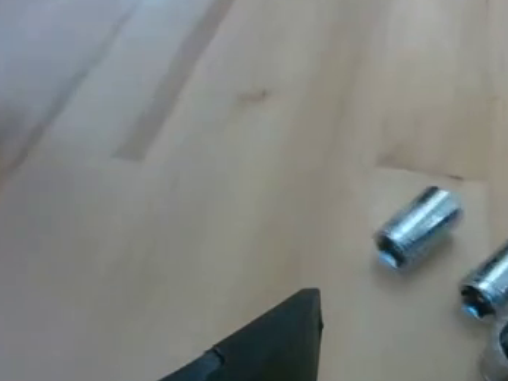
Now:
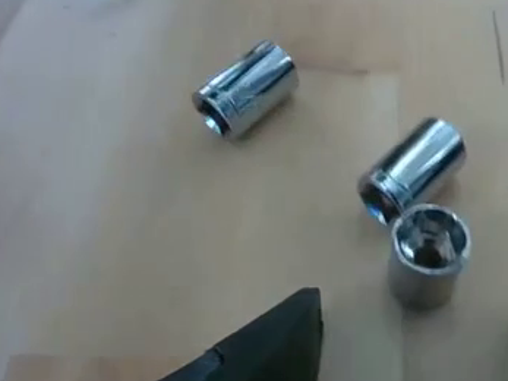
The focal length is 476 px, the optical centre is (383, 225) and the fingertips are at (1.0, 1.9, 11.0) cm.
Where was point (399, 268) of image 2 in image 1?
[492, 360]
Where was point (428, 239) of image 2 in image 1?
out of view
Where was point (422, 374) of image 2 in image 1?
out of view
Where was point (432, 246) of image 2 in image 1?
out of view
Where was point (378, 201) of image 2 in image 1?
[473, 298]
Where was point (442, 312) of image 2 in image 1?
out of view
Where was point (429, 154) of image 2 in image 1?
out of view
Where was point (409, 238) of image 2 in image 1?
[504, 338]
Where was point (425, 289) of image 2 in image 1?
out of view
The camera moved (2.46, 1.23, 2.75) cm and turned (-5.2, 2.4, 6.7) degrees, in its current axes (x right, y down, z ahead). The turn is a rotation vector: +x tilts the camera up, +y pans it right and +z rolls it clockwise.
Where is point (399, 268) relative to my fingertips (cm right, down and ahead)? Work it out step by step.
Same point in image 1: (492, 360)
Lens distortion: small
Without the rotation = (492, 360) rotated by (5.2, -2.4, -6.7) degrees = (481, 301)
Parallax in x = 481 - 399 = 82 px
Pixels from centre = 481 - 383 = 98 px
Depth = (focal length × move right - pixels from centre × move ahead) / parallax = (476 × 2.46 - 98 × 2.75) / 82 = (1170.96 - 269.5) / 82 = 901.46 / 82 = 11.0 cm
Right of the camera = (x - centre x) × depth / focal length = (399 - 383) × 11.0 / 476 = 0.4 cm
Down from the camera = (y - centre y) × depth / focal length = (268 - 225) × 11.0 / 476 = 1.0 cm
Offset = (right, down, depth) - fingertips = (0.4, 1.0, 11.0) - (1.0, 1.9, 11.0) = (-0.6, -0.9, 0.0) cm
Between the fingers? yes
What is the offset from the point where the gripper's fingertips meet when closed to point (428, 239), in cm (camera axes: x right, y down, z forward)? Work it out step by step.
Same point in image 1: out of view, so can't triangulate
Estimated depth ≈ 10.8 cm
Right of the camera = (x - centre x) × depth / focal length = (428 - 383) × 10.8 / 476 = 1.0 cm
Down from the camera = (y - centre y) × depth / focal length = (239 - 225) × 10.8 / 476 = 0.3 cm
Offset = (right, down, depth) - fingertips = (1.0, 0.3, 10.8) - (1.0, 1.9, 11.0) = (0.0, -1.6, -0.2) cm
Between the fingers? maybe
